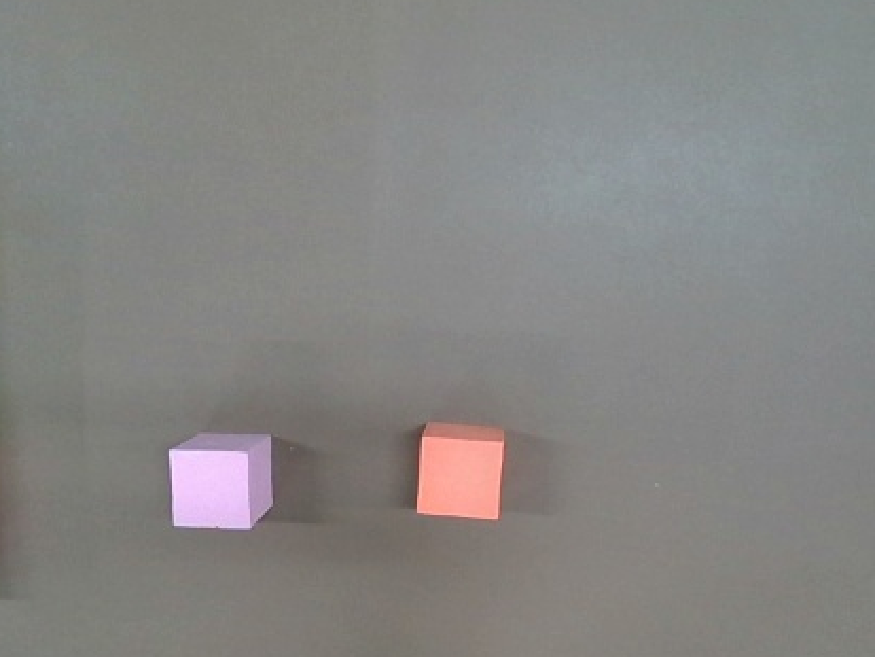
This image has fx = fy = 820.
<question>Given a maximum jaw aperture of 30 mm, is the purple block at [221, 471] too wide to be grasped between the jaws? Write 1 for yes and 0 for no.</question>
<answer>1</answer>
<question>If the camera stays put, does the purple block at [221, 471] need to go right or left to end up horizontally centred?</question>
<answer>right</answer>
